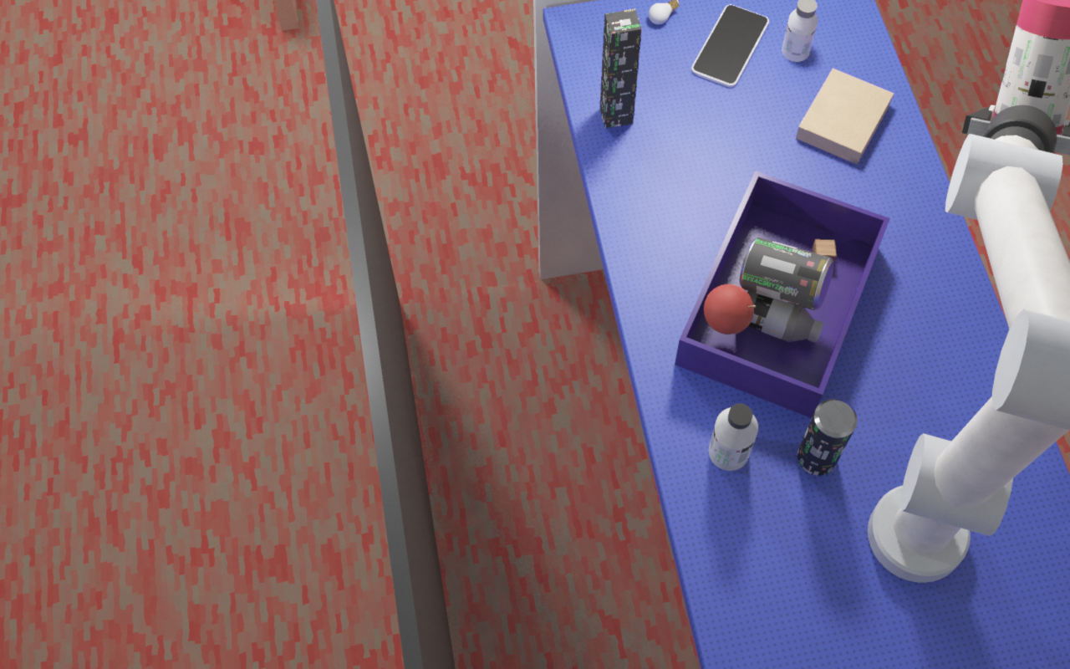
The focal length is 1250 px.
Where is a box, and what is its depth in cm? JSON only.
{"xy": [844, 115], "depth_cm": 190.1}
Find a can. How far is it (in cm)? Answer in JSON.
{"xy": [827, 436], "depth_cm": 155.0}
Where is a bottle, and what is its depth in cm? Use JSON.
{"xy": [783, 319], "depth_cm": 171.1}
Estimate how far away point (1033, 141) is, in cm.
147.9
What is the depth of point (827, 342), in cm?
175.0
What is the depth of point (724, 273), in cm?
180.5
